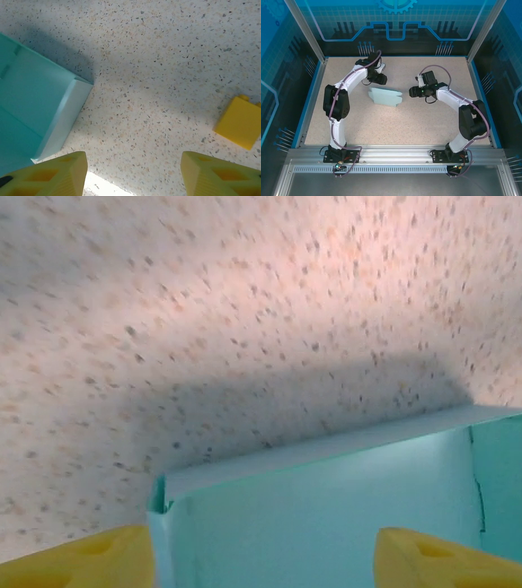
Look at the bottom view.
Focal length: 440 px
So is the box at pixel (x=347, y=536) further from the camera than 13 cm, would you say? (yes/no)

yes

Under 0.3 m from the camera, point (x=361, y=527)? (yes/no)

yes

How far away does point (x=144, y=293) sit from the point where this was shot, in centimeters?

18.2 cm

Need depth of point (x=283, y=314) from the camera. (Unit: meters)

0.192 m

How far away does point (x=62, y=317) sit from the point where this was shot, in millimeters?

178 mm

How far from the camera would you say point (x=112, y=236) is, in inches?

7.0 in

